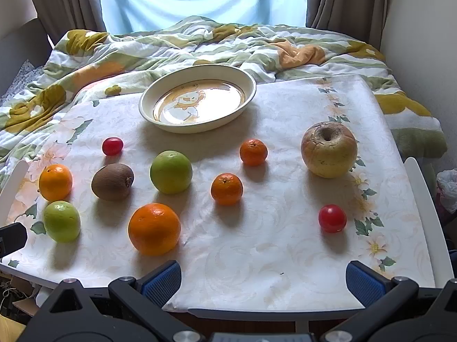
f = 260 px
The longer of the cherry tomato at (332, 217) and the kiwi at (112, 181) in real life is the kiwi.
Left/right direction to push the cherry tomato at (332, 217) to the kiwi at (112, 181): left.
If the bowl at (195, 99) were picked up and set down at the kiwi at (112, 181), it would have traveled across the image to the left.
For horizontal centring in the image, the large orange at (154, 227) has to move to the right.
